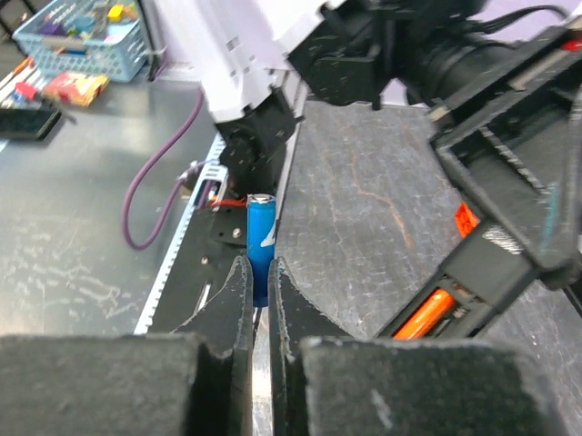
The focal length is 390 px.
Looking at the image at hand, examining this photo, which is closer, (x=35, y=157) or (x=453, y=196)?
(x=453, y=196)

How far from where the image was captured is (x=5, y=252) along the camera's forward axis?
47.8cm

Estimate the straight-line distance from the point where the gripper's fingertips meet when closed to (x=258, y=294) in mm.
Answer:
46

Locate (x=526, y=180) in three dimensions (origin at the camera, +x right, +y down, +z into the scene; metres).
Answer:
(0.116, -0.019, 0.200)

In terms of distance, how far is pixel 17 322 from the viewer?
421 mm

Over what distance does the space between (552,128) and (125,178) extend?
51.9 centimetres

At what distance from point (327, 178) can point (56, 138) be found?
0.445 meters

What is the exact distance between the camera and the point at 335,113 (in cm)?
66.8

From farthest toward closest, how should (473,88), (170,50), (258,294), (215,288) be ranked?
(170,50), (215,288), (473,88), (258,294)

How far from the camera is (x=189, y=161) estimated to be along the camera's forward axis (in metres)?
0.590

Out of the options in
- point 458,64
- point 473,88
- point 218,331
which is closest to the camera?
point 218,331

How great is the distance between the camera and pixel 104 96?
2.266 ft

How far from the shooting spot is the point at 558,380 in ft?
1.314

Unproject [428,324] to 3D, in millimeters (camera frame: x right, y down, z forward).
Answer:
(70, 54, 203)

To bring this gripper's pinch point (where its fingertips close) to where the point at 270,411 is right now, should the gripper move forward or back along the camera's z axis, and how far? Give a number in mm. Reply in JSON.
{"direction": "back", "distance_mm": 91}

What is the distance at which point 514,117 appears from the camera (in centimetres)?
21.4

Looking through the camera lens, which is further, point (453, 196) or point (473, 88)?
point (453, 196)

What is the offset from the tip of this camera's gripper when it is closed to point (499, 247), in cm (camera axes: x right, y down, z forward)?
(11.3, -0.3, 5.0)

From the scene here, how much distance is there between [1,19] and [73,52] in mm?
2582

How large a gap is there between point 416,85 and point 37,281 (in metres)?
0.463

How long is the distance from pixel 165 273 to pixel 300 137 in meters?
0.303

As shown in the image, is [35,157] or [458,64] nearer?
[458,64]

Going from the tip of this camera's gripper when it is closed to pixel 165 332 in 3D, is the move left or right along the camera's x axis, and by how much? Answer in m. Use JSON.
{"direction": "left", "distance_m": 0.126}

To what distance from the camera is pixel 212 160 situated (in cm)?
59.1

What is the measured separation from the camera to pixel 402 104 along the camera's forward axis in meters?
0.697

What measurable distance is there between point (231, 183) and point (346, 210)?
0.157 metres

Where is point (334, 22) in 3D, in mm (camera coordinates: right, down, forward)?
(31, -144, 291)
